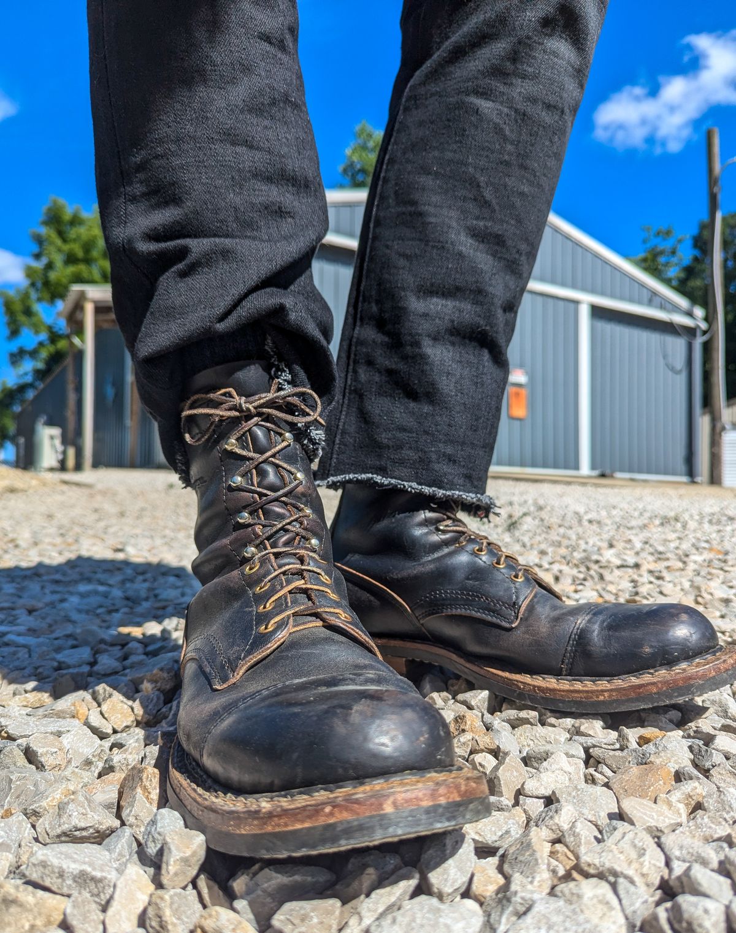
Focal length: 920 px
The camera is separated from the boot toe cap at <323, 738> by 15.5 inches.
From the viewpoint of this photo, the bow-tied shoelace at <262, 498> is 20.3 inches away.
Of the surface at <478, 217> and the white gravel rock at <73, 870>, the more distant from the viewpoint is the surface at <478, 217>.
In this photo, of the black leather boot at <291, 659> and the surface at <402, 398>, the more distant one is the surface at <402, 398>.
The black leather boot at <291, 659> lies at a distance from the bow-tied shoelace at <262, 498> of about 4.2 inches.
